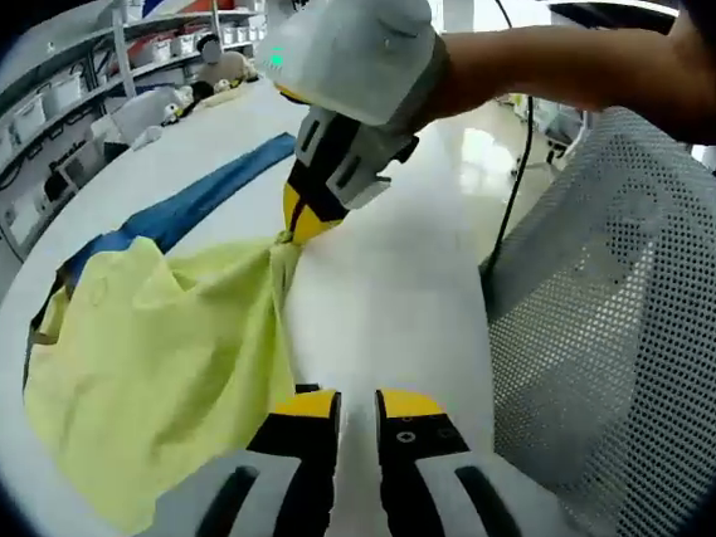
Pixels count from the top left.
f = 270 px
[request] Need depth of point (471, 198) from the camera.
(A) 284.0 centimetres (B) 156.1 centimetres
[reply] B
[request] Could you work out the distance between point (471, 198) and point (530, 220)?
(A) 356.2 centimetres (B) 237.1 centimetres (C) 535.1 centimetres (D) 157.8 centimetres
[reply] D
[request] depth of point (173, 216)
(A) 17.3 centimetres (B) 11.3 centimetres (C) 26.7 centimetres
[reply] C
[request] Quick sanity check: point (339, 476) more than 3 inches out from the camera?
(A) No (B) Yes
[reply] B
